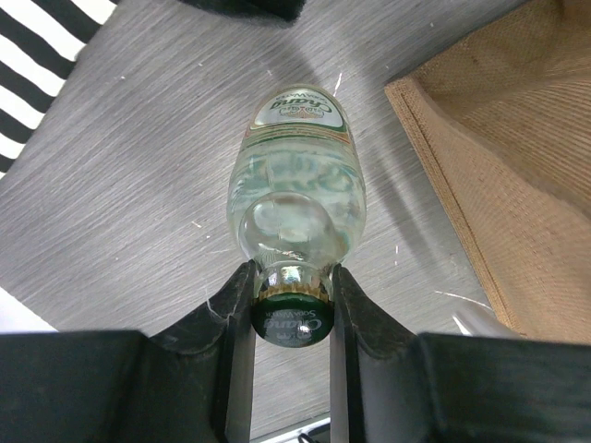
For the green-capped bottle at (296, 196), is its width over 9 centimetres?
No
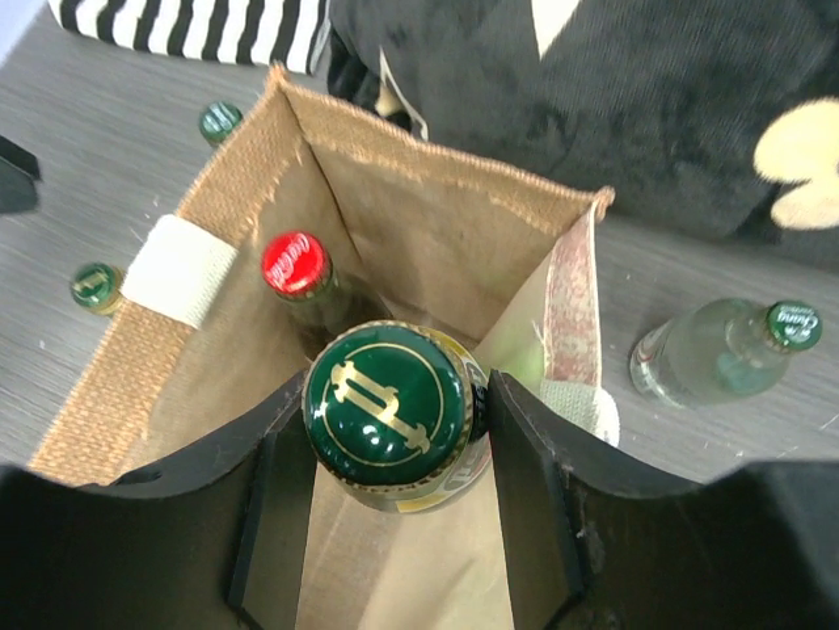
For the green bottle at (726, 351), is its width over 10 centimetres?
No
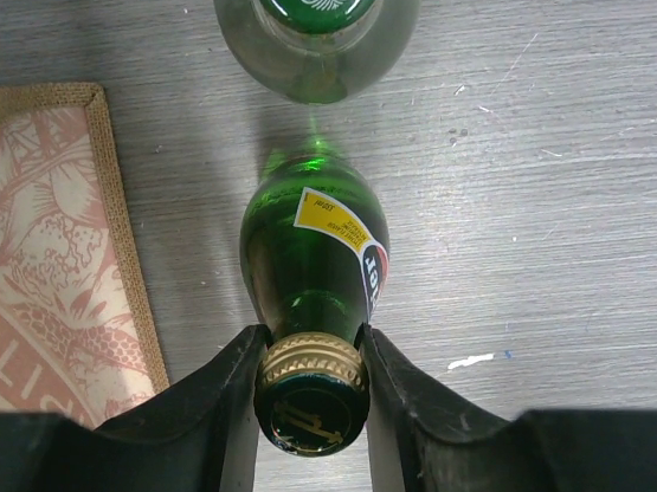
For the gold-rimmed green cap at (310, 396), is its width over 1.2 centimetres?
Yes
